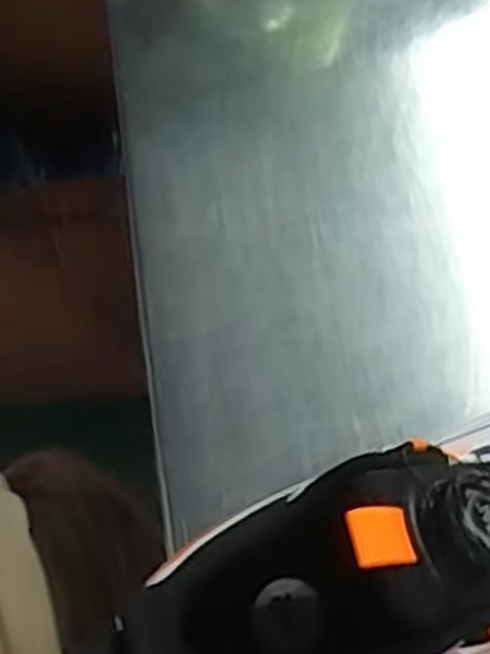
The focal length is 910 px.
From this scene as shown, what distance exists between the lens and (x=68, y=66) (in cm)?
103.2

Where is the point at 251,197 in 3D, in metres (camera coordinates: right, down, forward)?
(0.004, -0.071, 0.488)

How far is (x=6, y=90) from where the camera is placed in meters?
1.06

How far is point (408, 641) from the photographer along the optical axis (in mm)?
288

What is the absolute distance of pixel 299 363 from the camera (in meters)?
0.44

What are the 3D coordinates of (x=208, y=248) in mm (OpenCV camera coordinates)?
(-19, -42, 473)

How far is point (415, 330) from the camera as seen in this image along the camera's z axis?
1.446ft

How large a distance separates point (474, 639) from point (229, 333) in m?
0.20

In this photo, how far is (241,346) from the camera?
44.5 cm

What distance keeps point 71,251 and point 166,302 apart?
406mm

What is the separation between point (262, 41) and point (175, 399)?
239mm

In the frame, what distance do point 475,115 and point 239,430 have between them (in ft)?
0.76

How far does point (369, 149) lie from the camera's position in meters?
0.49

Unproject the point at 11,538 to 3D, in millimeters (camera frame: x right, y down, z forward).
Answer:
(-128, 114, 506)

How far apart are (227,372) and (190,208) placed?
9.7 centimetres

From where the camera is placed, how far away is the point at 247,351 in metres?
0.44

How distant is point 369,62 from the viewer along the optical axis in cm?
52.3

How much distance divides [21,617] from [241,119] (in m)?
0.29
